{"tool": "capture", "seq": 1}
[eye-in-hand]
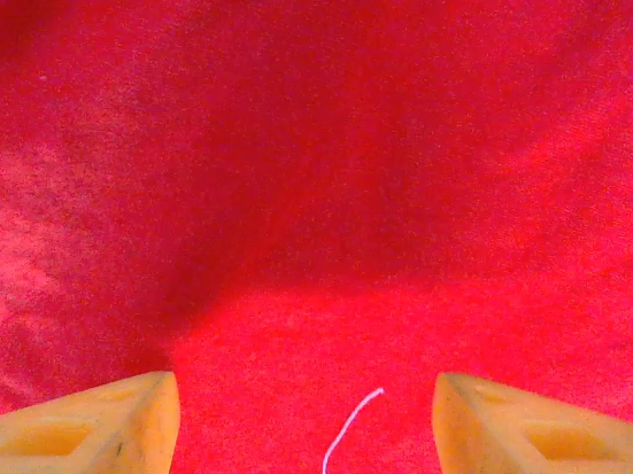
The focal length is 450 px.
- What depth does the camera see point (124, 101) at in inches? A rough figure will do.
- About 3 inches.
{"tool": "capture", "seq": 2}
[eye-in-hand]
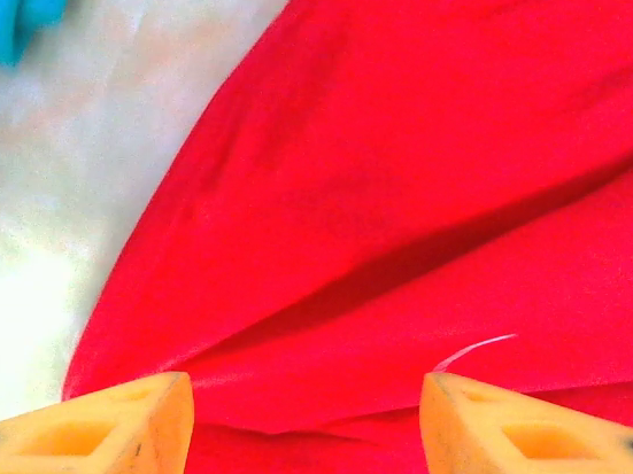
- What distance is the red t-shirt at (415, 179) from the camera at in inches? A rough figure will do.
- That's 5 inches.
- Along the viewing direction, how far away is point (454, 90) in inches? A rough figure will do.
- Approximately 5 inches.
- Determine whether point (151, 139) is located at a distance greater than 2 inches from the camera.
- yes
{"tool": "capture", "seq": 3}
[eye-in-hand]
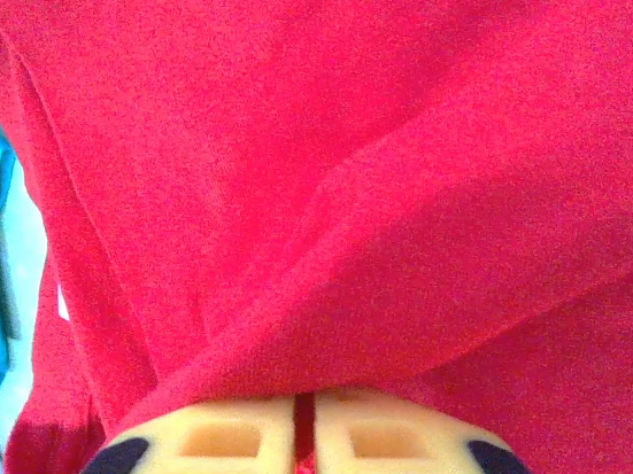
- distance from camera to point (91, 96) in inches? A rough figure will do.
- About 4 inches.
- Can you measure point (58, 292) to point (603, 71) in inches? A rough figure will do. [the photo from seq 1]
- roughly 5 inches
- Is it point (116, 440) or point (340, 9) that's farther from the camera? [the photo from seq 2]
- It's point (340, 9).
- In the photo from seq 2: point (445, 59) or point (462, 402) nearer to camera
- point (462, 402)
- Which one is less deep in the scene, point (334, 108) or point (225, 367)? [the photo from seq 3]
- Point (225, 367) sits closer.
